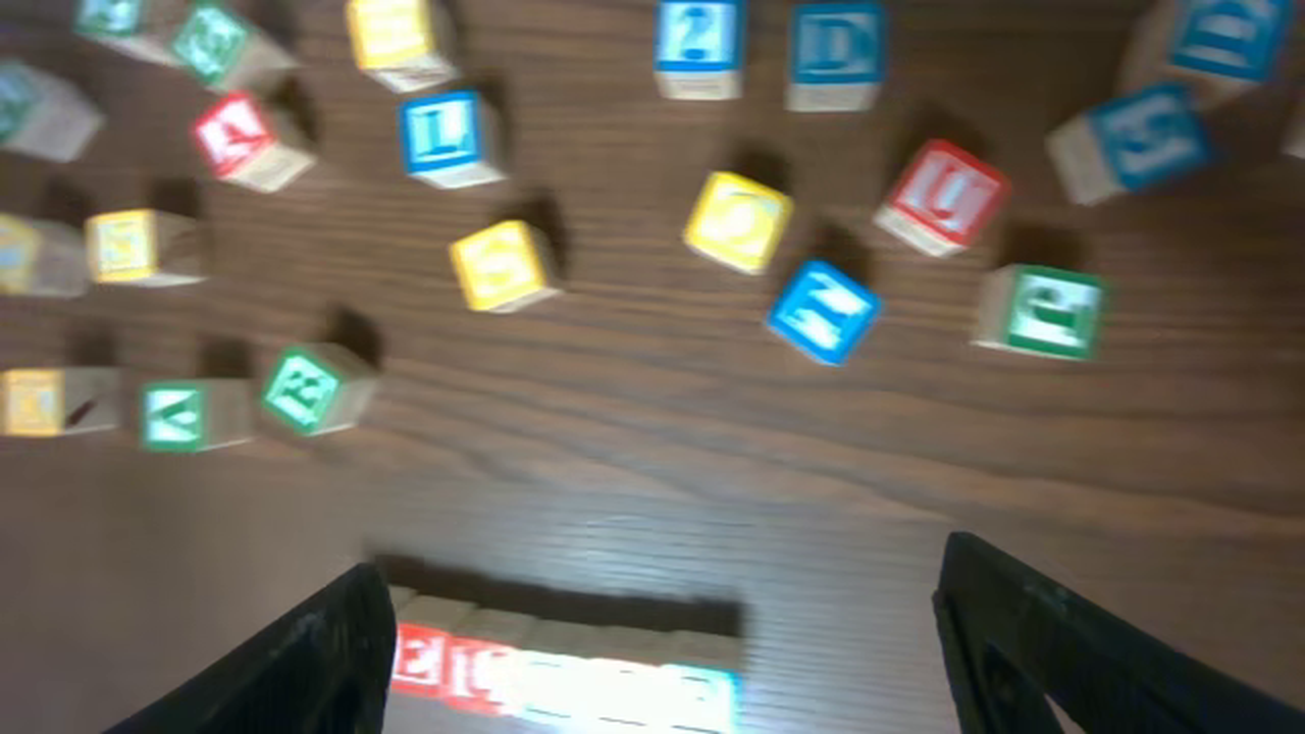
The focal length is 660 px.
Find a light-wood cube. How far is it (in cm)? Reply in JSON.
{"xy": [147, 245], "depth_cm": 29.4}
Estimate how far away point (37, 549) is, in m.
0.345
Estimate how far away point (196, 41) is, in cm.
28.6
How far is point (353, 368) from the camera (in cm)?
30.0
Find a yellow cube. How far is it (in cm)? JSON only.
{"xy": [741, 215], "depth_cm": 25.2}
